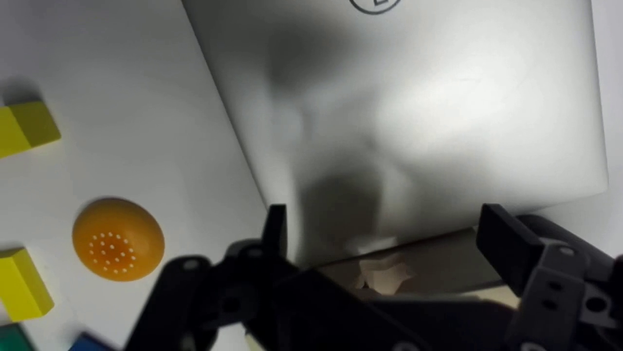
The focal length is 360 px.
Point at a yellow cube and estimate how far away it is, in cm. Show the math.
Position in the image: (29, 130)
Opposite edges: (18, 104), (30, 148)
Size in the image = √((30 - 18)² + (148 - 104)²) = 46 px
True size ≈ 2.9 cm
Depth = focal length · true size / size in the image = 360 · 2.9 / 46 = 22.7 cm
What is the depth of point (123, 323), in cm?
30.6
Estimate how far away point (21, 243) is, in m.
0.283
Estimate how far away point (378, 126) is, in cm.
22.6
